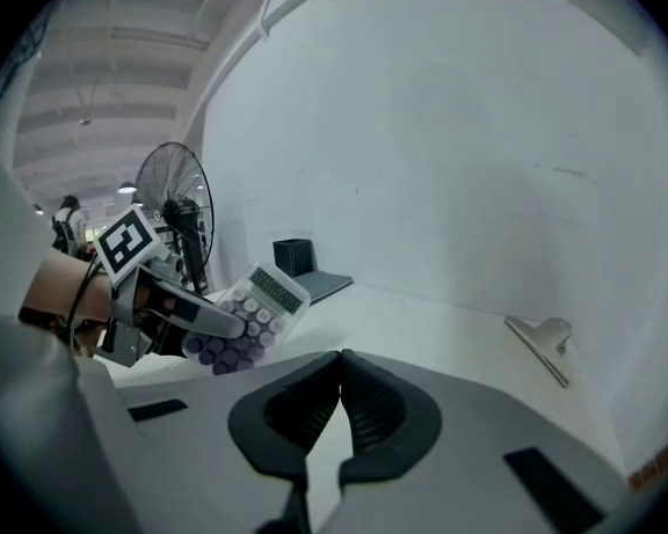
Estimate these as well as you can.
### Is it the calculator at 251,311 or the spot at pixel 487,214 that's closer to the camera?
The calculator at 251,311.

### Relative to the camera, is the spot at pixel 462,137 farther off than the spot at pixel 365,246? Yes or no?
No.

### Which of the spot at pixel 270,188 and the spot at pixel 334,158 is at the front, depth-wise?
The spot at pixel 334,158.

